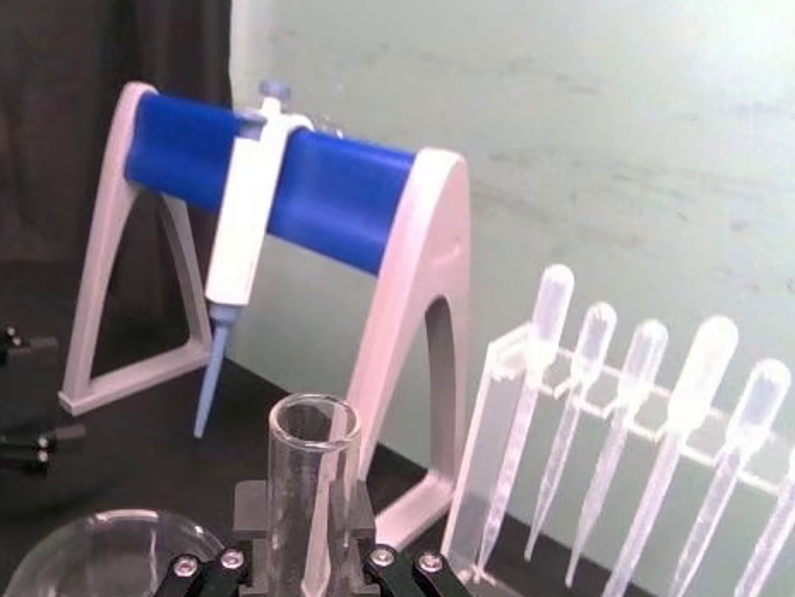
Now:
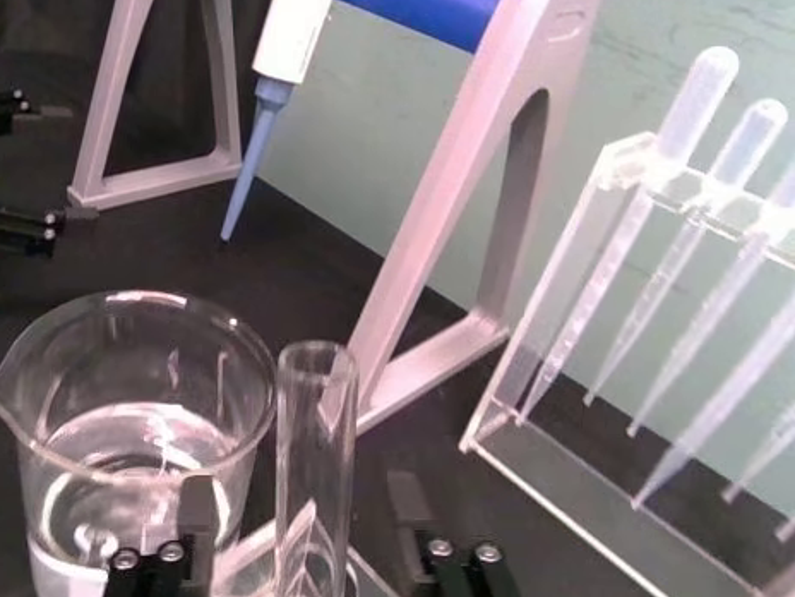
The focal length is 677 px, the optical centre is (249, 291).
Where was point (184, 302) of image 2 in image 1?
[156, 516]
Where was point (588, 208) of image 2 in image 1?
[488, 394]
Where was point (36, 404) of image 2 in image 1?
out of view
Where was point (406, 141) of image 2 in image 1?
[367, 302]
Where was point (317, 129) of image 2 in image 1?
[286, 297]
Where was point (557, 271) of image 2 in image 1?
[477, 446]
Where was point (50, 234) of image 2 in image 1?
[44, 456]
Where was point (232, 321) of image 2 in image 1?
[197, 529]
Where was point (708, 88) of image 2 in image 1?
[557, 296]
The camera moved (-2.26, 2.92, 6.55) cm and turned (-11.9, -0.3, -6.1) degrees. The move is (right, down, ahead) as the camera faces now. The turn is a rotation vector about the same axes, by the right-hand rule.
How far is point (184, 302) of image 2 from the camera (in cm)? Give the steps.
In image 1: (156, 516)
Lens distortion: small
Corrected for the turn = (156, 516) rotated by (11.9, 0.3, 6.1) degrees = (149, 358)
Parallax in y = 358 - 302 = 56 px
Pixels from centre = 358 - 291 = 67 px
Depth = (focal length * move down - pixels from centre * move ahead) / parallax = (677 * 2.92 - 67 * 6.55) / 56 = (1976.84 - 438.85) / 56 = 1537.99 / 56 = 27.5 cm
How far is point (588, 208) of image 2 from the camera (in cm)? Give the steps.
In image 1: (488, 394)
Lens distortion: small
Corrected for the turn = (488, 394) rotated by (11.9, 0.3, 6.1) degrees = (484, 278)
Parallax in x = 484 - 588 = -104 px
Pixels from centre = 484 - 249 = 235 px
Depth = (focal length * move right - pixels from centre * move ahead) / parallax = (677 * (-2.26) - 235 * 6.55) / (-104) = (-1530.02 - 1539.25) / (-104) = -3069.27 / (-104) = 29.5 cm
